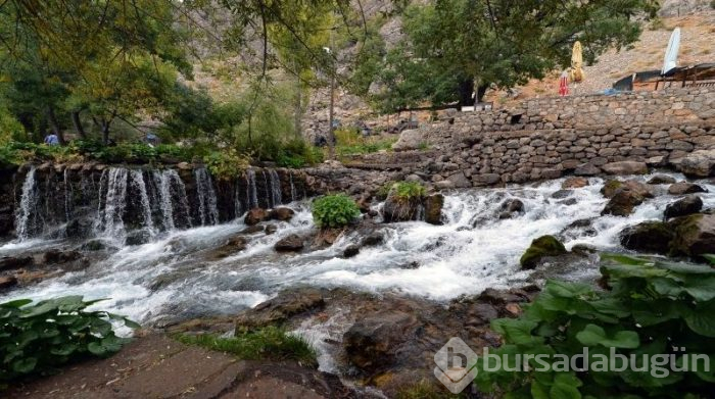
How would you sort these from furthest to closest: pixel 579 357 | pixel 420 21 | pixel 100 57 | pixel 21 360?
pixel 420 21 > pixel 100 57 > pixel 21 360 > pixel 579 357

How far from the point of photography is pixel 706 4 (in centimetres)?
3181

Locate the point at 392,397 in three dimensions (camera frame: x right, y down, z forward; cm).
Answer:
(25, 141, 252)

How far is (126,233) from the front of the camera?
933 cm

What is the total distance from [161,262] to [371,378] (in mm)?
6136

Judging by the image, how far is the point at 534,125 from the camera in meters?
11.3

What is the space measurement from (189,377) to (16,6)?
8.20 ft

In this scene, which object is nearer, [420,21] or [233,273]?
[233,273]

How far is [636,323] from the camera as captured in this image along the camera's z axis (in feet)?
4.12

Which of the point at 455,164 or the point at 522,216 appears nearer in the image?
the point at 522,216

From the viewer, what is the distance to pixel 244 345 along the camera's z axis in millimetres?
2689

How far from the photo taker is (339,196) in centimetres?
889

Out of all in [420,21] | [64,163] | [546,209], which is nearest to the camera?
[546,209]

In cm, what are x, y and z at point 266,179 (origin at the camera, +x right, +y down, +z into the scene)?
(-296, -66, 1146)

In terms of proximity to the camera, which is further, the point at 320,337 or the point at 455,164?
the point at 455,164

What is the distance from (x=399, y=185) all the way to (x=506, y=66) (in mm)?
9196

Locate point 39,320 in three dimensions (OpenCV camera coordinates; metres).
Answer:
(-1.91, 0.73, 2.12)

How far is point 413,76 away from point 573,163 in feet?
32.5

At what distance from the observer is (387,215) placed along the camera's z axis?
8773 millimetres

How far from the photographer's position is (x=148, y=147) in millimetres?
11375

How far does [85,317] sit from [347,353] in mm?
1945

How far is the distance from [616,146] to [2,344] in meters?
12.5

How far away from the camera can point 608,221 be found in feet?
20.6
